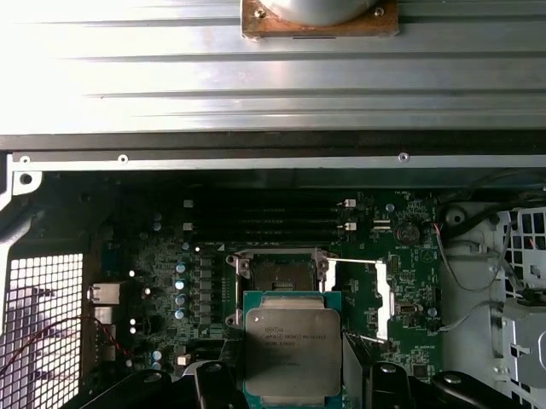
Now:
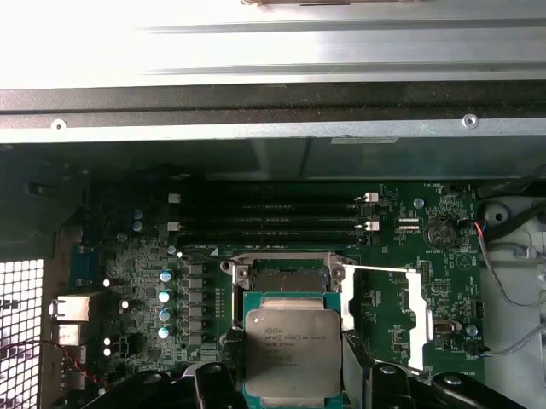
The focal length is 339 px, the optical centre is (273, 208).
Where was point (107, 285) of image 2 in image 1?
[132, 275]
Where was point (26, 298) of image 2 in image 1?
[70, 285]
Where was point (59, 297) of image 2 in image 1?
[94, 285]
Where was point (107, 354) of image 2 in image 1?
[132, 332]
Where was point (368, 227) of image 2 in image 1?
[347, 228]
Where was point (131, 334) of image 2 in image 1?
[152, 316]
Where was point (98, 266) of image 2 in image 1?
[124, 259]
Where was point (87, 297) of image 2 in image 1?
[117, 285]
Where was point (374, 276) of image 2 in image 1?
[352, 267]
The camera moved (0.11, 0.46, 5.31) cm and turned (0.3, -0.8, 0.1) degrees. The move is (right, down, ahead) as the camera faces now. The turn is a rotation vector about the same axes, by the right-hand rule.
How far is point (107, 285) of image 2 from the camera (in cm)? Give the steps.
Same point in image 1: (132, 275)
Lens distortion: small
Corrected for the turn = (132, 275) rotated by (-0.3, 0.8, -0.1) degrees = (137, 277)
Disparity in x = 137 - 107 = 30 px
Pixels from centre = 137 - 273 = -136 px
Depth = (focal length * move right - pixels from centre * move ahead) / disparity = (339 * 0.11 - (-136) * 5.31) / 30 = (37.29 - (-722.16)) / 30 = 759.45 / 30 = 25.3 cm
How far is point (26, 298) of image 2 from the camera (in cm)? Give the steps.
Same point in image 1: (70, 285)
Lens distortion: small
Corrected for the turn = (70, 285) rotated by (-0.3, 0.8, -0.1) degrees = (76, 287)
Disparity in x = 76 - 26 = 50 px
Pixels from centre = 76 - 273 = -197 px
Depth = (focal length * move right - pixels from centre * move ahead) / disparity = (339 * 0.11 - (-197) * 5.31) / 50 = (37.29 - (-1046.07)) / 50 = 1083.36 / 50 = 21.7 cm
